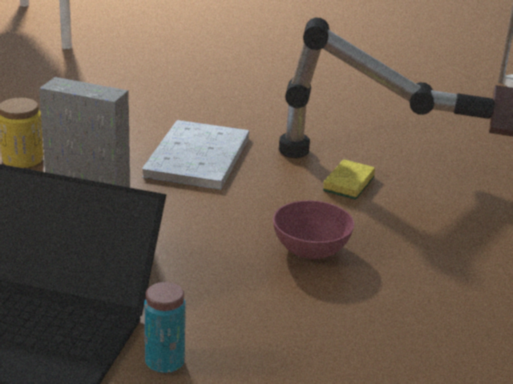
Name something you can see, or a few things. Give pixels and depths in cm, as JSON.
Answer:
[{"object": "book", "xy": [196, 154], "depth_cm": 202.8}, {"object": "box", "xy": [86, 130], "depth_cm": 181.9}]

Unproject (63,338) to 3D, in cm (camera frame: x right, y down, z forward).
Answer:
(-29.9, 22.8, 148.1)

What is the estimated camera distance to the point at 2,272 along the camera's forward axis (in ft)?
5.243

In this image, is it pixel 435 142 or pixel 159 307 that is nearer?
pixel 159 307

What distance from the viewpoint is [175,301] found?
138.1 centimetres

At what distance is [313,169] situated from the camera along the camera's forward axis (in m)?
2.040

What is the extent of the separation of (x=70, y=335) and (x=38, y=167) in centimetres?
59.2

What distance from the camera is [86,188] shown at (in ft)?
5.207

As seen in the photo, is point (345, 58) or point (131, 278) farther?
point (345, 58)

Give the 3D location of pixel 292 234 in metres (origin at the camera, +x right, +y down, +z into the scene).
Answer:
(0.068, 0.080, 1.785)

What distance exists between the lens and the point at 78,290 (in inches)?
61.77

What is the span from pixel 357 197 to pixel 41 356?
0.763 metres

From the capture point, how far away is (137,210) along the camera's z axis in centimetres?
156.6

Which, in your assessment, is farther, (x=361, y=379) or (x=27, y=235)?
(x=27, y=235)

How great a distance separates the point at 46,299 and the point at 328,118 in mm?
936

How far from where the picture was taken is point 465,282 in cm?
169.2

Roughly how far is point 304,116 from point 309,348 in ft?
2.228

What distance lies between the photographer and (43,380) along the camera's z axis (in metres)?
1.397
